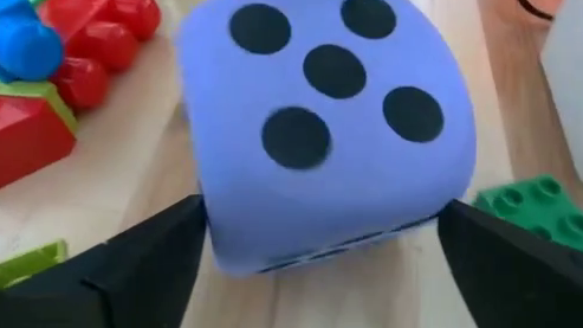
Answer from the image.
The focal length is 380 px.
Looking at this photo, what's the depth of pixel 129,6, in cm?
22.7 cm
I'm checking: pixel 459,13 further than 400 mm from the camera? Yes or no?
no
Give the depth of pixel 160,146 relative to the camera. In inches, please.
7.9 in
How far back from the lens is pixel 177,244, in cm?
8.6 cm
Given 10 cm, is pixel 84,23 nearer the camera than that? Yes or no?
no
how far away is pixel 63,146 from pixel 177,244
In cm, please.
14.0 cm
